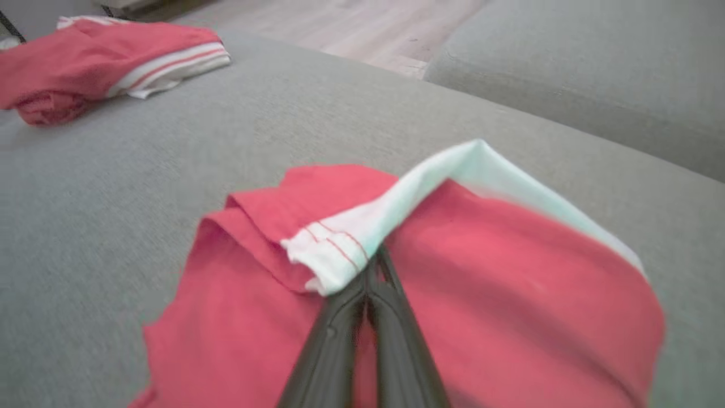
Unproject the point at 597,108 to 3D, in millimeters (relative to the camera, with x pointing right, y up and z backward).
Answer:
(267, 135, -309)

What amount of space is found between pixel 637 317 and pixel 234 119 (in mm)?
275

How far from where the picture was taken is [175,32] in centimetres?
29.8

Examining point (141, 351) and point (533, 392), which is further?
point (141, 351)

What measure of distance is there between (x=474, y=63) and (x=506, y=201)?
34.4 cm

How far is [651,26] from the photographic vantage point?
0.336 metres

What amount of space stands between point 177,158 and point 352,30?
4.451 ft

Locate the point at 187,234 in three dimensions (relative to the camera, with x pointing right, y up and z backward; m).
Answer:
(-0.106, -0.004, -0.167)

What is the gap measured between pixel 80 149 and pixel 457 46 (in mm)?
456

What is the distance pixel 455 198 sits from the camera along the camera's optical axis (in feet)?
0.353

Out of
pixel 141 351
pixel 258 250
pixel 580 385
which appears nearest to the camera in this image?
pixel 580 385

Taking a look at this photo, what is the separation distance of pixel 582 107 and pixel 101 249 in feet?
1.535

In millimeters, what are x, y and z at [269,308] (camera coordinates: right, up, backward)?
(-31, -27, -93)

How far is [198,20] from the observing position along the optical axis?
1517 millimetres

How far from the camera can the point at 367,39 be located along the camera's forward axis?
1.200 m

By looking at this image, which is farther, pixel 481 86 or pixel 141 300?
pixel 481 86

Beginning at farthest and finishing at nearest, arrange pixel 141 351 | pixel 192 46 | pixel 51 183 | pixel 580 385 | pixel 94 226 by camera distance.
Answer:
pixel 192 46 → pixel 51 183 → pixel 94 226 → pixel 141 351 → pixel 580 385

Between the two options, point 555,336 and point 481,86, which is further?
point 481,86

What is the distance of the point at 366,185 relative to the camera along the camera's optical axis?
0.400 ft

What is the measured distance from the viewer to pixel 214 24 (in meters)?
1.443

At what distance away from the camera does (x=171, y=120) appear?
0.806 feet

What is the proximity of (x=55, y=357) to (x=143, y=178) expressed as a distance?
123 millimetres

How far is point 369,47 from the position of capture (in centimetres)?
116.2
